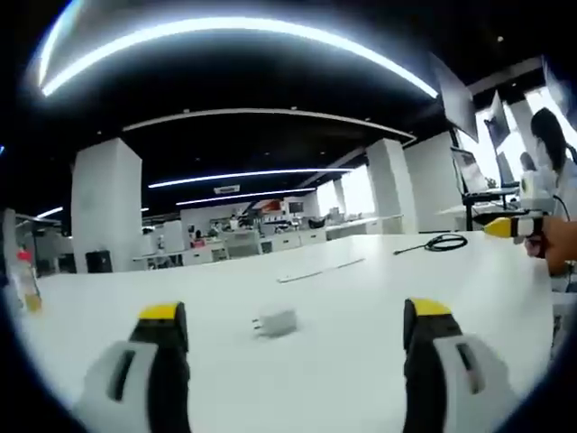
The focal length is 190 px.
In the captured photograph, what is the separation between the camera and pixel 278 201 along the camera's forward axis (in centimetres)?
585.3

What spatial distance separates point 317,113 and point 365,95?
0.921 metres

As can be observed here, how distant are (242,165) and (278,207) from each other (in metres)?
1.772

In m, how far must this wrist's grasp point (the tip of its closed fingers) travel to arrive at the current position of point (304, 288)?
0.333

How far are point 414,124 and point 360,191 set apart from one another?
9.065 feet

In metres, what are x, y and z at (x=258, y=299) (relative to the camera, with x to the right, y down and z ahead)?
(-0.076, 0.185, 0.388)

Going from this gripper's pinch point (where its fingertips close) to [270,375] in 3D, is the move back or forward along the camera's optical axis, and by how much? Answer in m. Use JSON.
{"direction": "forward", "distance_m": 0.021}

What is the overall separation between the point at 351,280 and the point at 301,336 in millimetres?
242

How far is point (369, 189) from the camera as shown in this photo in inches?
215.48

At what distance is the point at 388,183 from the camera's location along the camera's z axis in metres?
4.225

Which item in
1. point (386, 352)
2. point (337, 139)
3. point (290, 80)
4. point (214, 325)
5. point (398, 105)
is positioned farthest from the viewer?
point (337, 139)

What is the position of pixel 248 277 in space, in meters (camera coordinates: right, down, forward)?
(-0.151, 0.209, 0.616)

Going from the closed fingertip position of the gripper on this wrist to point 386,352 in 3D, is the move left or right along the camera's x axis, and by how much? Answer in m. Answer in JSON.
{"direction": "right", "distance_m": 0.104}

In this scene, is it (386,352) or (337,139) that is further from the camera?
(337,139)

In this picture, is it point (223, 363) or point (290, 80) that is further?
point (290, 80)

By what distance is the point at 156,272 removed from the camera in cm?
81.3

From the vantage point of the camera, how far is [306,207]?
6.332 meters

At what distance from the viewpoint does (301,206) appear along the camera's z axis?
5.798m

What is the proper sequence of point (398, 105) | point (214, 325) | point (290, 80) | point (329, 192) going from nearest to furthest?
point (214, 325), point (290, 80), point (398, 105), point (329, 192)

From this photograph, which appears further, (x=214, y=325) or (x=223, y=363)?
(x=214, y=325)

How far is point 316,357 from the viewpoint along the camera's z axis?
0.558ft

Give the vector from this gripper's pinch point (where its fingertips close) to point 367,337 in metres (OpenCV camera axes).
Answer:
(0.095, 0.100, 0.062)

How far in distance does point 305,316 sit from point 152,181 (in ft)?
17.694

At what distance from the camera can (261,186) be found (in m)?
5.667

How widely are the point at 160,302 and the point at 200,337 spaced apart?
25.2 centimetres

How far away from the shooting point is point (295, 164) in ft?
17.259

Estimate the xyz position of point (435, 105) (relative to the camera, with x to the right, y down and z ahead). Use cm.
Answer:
(303.4, -234.9, 262.6)
